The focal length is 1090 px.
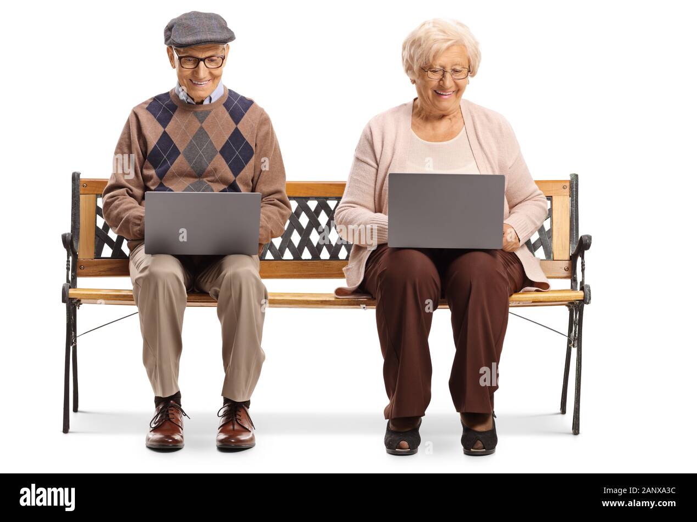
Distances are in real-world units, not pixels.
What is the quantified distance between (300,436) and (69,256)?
122 centimetres

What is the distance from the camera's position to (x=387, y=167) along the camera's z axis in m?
4.28

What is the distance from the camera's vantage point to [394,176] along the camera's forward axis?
3897 millimetres

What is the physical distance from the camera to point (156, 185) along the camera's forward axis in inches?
171

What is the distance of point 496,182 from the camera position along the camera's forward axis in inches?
154

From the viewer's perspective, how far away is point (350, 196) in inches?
169

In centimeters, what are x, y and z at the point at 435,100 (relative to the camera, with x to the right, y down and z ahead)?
(34, -63, 425)

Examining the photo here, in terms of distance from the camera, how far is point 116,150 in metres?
4.39

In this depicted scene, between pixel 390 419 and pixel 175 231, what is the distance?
3.46 feet

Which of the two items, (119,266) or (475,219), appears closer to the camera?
(475,219)

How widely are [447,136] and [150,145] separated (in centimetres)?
118

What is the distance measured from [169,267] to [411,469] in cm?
115

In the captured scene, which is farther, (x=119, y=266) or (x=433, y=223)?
(x=119, y=266)

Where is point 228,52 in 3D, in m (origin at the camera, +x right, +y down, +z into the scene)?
(-0.48, -0.83, 4.34)

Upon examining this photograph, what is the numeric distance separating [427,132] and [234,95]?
81cm

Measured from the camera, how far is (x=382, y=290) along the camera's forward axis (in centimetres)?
397

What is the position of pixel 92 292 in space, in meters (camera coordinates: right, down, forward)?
(-1.00, 0.12, 4.26)

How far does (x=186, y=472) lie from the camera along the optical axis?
12.2 feet

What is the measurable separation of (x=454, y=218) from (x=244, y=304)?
83 centimetres

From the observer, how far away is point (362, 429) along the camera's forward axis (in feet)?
14.2
